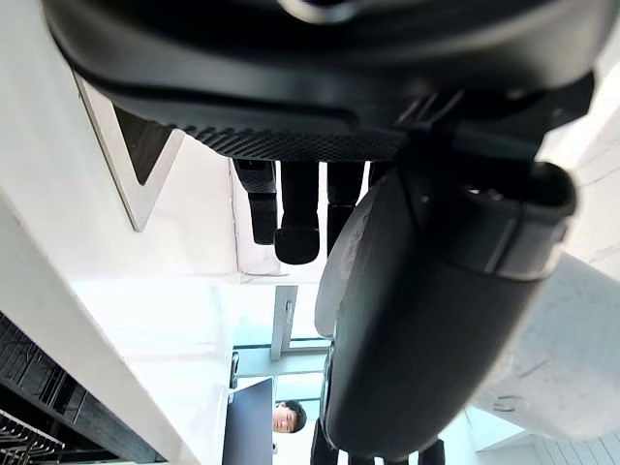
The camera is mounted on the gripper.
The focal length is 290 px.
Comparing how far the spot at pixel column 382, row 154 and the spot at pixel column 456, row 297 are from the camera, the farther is the spot at pixel column 382, row 154.
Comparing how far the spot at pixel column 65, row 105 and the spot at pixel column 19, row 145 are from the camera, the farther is the spot at pixel column 65, row 105.
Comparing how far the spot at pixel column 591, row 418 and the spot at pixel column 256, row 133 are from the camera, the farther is the spot at pixel column 591, row 418.
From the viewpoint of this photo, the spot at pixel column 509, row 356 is 9.5 cm away.
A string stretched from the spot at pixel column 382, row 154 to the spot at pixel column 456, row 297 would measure 4.6 cm.
